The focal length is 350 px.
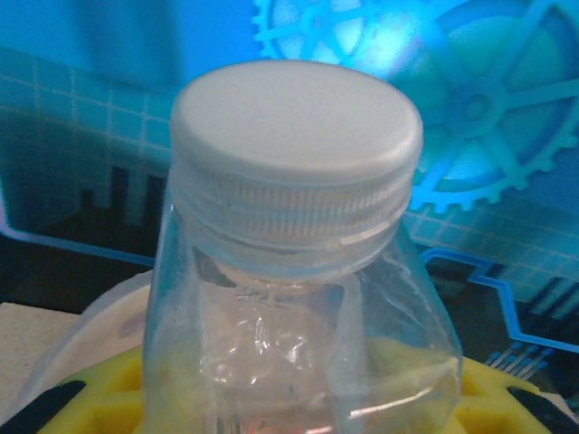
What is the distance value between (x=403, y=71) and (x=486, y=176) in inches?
7.24

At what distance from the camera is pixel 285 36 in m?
0.352

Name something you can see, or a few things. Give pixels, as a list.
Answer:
- clear bottle (298, 353)

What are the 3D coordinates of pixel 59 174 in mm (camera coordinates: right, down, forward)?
(-283, -52, 429)

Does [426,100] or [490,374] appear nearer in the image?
[490,374]

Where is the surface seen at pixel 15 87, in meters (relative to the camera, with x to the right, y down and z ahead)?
(-0.290, -0.137, 0.369)

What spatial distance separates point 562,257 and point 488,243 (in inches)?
5.00

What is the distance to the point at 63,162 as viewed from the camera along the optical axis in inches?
16.57

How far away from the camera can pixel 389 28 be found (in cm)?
35.0

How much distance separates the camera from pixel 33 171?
42.7cm

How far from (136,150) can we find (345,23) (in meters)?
0.272

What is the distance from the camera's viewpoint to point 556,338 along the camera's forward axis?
651mm

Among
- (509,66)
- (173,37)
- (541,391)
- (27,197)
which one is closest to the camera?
(173,37)

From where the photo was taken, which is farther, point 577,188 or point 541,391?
point 541,391

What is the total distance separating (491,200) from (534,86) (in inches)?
5.90

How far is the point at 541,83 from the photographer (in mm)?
385

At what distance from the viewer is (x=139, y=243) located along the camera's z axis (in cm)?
49.7

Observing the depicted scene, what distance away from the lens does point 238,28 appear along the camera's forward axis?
346 mm
